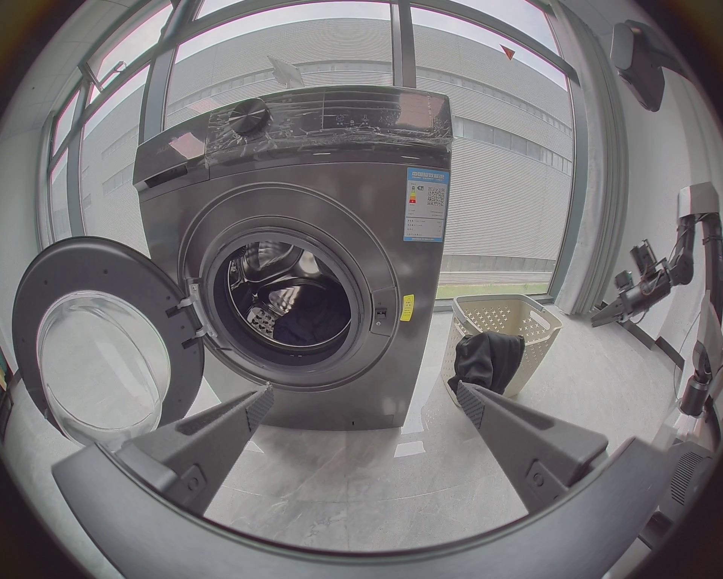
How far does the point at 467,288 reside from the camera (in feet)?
4.140

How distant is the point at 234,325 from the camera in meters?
0.407

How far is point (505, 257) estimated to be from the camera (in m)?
1.207

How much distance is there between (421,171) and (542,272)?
174.1cm

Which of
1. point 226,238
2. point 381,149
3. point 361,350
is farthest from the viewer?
point 361,350

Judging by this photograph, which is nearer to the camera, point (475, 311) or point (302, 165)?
point (302, 165)

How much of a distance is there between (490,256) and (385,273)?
1224 millimetres

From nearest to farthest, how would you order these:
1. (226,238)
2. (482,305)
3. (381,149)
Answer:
(381,149) < (226,238) < (482,305)

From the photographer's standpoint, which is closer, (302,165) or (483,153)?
(302,165)

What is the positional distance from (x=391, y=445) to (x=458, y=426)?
244 mm

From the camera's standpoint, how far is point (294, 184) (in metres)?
0.258

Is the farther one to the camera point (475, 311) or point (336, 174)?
point (475, 311)

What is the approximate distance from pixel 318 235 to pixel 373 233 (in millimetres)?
86

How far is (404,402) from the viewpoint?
487 mm

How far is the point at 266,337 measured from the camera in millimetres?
472

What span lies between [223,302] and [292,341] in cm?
21.1

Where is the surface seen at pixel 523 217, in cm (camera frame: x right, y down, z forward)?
(111.5, -48.5, 107.2)

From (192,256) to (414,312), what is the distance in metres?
0.436

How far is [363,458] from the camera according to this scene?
0.477m

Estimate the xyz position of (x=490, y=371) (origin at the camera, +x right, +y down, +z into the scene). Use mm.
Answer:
(332, 215, 427)

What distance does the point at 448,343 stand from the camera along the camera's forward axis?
2.240 feet

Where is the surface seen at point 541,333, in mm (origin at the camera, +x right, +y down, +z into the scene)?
(693, 172, 582)

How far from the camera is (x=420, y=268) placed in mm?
321
